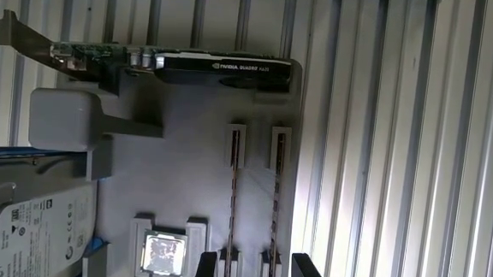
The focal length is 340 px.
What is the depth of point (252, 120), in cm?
28.5
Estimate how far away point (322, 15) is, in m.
0.29
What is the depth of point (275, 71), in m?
0.22
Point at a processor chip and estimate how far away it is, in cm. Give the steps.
Location: (163, 259)
Endpoints: (161, 274), (166, 233)
Size in the image = √((166 - 161)² + (274 - 233)²) = 41 px
Physical size ≈ 3.6 cm
Depth = focal length × physical size / size in the image = 340 × 3.6 / 41 = 29.9 cm
